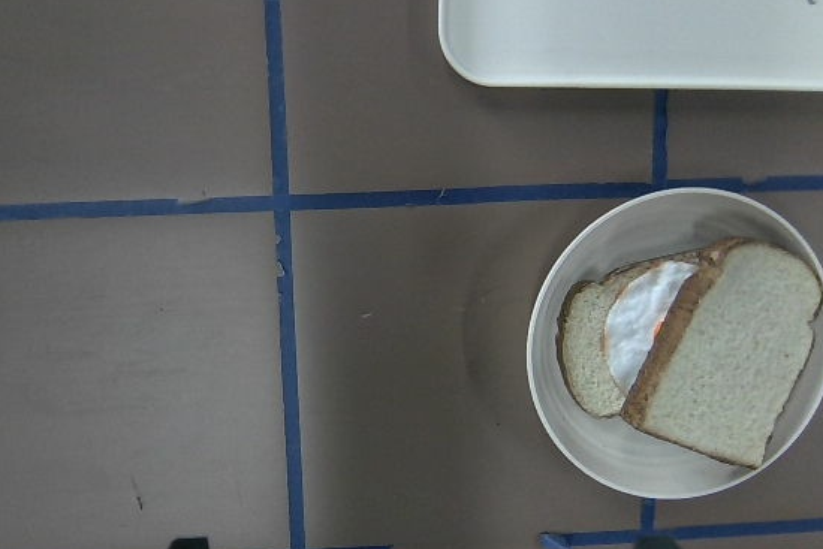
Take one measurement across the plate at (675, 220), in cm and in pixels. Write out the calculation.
Actual size ≈ 20.1 cm
Opposite edges: (681, 189), (681, 497)
Apparent size = 497 - 189 = 308 px
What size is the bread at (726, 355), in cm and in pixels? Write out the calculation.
Actual size ≈ 13.1 cm
Opposite edges: (687, 446), (774, 247)
Apparent size = sqrt((774 - 687)^2 + (446 - 247)^2) = 217 px
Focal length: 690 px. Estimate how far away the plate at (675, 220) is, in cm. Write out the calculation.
Depth = focal length * actual size / apparent size = 690 * 20.1 / 308 = 45.0 cm
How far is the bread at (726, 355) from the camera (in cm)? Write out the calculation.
Depth = focal length * actual size / apparent size = 690 * 13.1 / 217 = 41.7 cm
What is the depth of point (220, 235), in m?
0.44
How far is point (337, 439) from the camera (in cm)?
46.1
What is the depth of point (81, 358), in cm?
44.4
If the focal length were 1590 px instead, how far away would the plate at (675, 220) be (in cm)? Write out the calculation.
Depth = focal length * actual size / apparent size = 1590 * 20.1 / 308 = 103.8 cm
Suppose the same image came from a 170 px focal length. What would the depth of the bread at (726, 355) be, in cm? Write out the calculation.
Depth = focal length * actual size / apparent size = 170 * 13.1 / 217 = 10.3 cm
